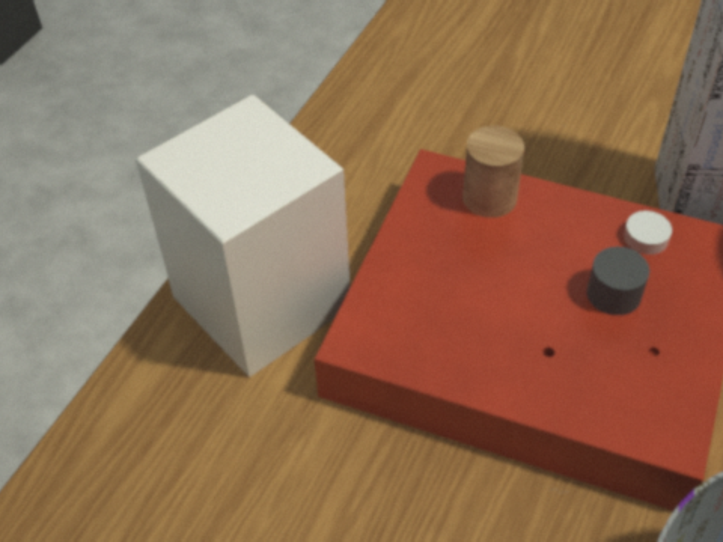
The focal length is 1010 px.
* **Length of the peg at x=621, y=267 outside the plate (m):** 0.019 meters
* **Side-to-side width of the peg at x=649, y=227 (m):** 0.021 meters
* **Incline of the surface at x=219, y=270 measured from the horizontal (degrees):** 90°
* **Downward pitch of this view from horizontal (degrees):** 51°
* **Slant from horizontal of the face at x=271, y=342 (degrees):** 90°
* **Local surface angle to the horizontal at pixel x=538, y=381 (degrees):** 0°
